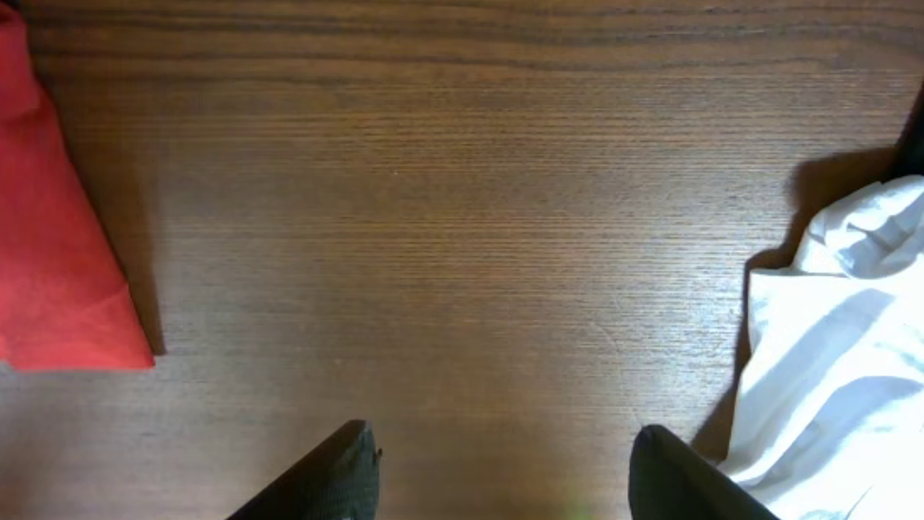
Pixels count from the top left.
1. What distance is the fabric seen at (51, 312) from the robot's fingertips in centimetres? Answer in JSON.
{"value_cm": 27.1}
